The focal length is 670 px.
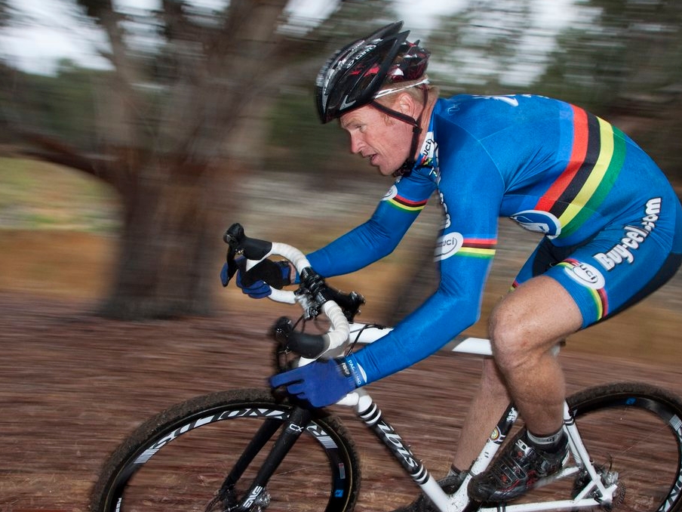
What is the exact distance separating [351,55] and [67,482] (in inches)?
94.5

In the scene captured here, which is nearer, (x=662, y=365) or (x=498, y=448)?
(x=498, y=448)

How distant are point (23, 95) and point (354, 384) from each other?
4339mm

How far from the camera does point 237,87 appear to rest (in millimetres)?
5200

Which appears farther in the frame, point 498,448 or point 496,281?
point 496,281

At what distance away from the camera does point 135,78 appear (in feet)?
17.2

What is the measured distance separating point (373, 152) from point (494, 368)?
1.03 m

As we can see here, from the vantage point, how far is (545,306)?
7.52 ft

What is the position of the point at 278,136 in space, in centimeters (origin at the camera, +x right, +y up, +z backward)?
(-59, 113, -638)

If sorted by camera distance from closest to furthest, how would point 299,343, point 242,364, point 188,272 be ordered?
point 299,343
point 242,364
point 188,272

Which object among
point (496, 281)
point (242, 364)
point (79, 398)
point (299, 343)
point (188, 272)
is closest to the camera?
point (299, 343)

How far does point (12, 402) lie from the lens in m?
3.94

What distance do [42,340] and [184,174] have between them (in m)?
1.66

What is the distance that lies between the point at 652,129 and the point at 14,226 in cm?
1021

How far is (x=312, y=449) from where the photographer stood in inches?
107

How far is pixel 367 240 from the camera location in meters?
2.76

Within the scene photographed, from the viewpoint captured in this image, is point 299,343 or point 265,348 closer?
point 299,343

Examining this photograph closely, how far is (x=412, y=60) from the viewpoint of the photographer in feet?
8.06

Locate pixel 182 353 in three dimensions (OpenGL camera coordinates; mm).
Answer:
(-1166, -722, -4969)

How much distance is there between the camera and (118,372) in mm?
4499

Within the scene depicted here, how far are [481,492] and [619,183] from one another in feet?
4.29

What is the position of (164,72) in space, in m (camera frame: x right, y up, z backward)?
(-1.36, 1.42, -5.23)

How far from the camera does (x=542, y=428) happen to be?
255 cm
